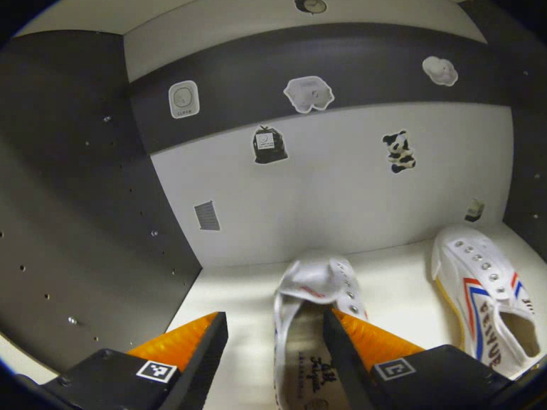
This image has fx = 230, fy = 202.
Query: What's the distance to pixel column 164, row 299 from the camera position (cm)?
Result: 23.0 cm
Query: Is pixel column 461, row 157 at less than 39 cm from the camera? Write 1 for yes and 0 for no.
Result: 1
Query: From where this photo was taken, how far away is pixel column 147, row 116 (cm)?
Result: 22.2 cm
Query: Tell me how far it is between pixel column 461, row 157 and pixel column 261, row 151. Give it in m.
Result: 0.248 m
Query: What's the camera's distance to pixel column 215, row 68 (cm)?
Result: 19.0 cm
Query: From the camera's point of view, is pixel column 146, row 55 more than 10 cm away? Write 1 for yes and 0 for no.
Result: 1
